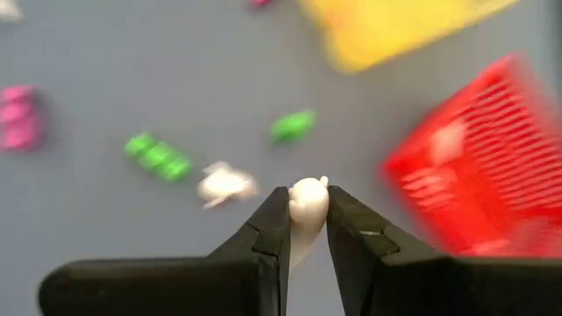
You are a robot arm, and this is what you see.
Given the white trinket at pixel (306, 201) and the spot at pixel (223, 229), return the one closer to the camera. The closer one is the white trinket at pixel (306, 201).
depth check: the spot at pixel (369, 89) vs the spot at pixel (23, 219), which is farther The spot at pixel (369, 89) is deeper.
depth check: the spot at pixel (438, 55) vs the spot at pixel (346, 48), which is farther The more distant is the spot at pixel (438, 55).
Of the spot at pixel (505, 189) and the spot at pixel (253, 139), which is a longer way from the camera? Farther: the spot at pixel (505, 189)
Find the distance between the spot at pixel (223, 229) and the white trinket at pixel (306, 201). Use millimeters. 94 mm or so.
